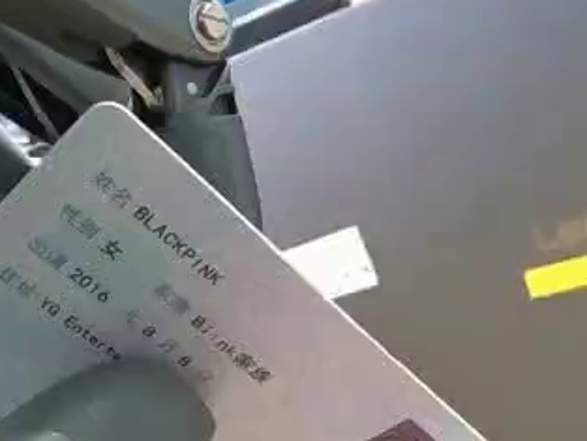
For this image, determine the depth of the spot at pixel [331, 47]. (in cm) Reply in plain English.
I'd estimate 40.2 centimetres.
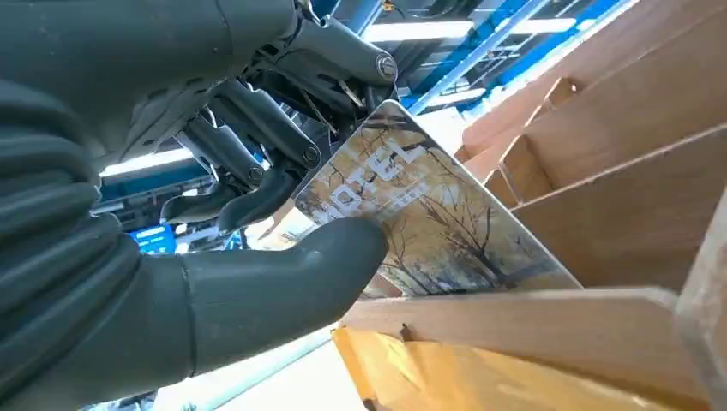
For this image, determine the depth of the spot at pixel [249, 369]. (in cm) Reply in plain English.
I'd estimate 41.1 centimetres.
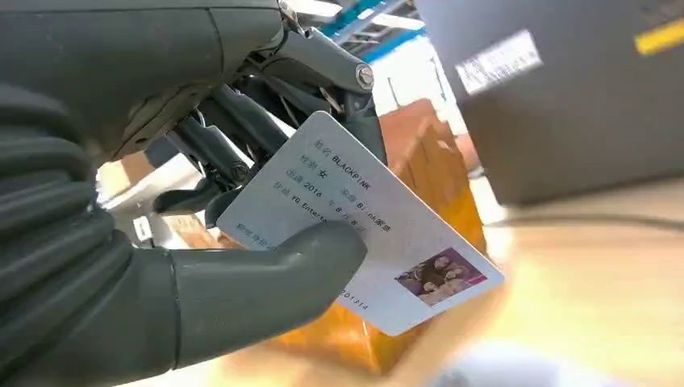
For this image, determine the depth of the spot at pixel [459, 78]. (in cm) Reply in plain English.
I'd estimate 33.4 centimetres.
